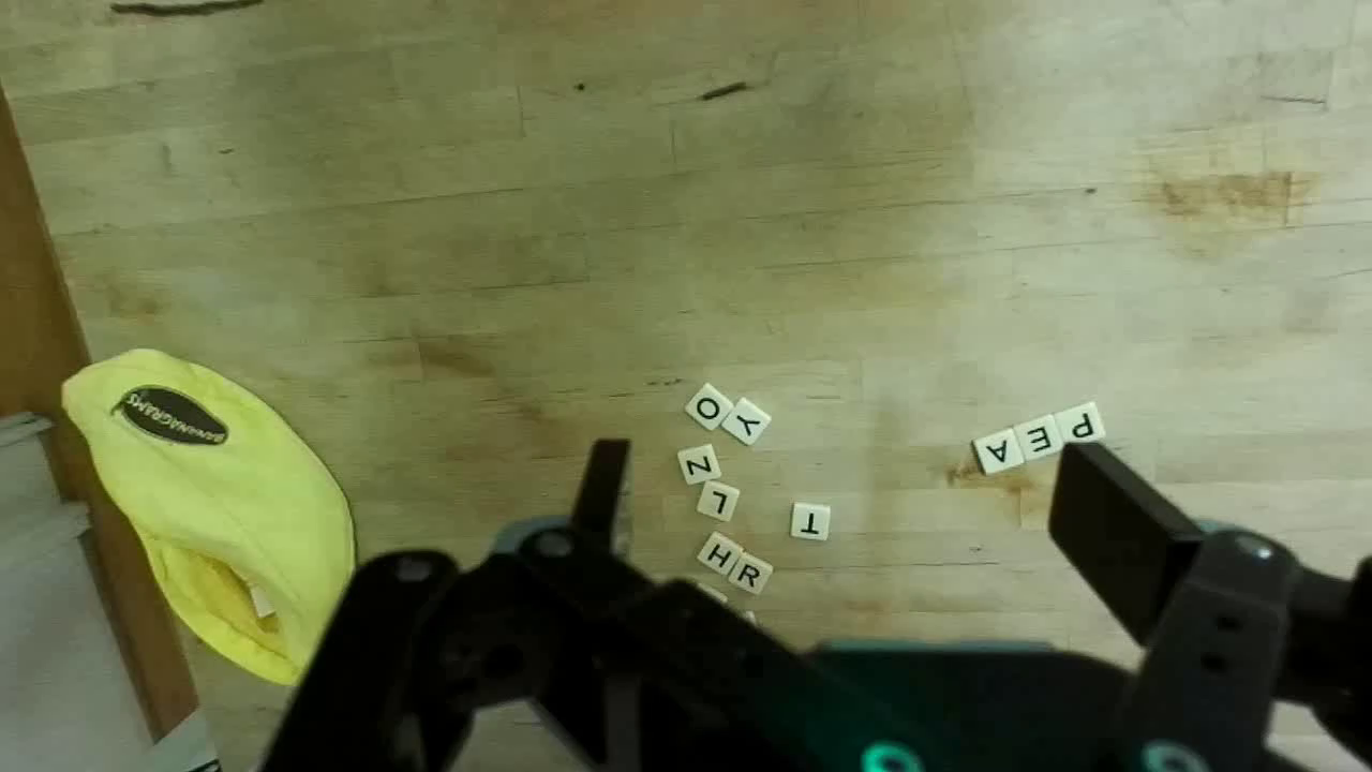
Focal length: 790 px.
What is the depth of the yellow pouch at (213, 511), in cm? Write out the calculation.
Physical span ≈ 10.2 cm
Opposite edges: (146, 549), (315, 455)
Apparent span = √((315 - 146)² + (549 - 455)²) = 193 px
Depth = focal length · physical span / apparent span = 790 · 10.2 / 193 = 41.8 cm
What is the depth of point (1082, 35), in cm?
32.4
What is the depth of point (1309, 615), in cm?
11.0
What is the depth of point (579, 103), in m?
0.366
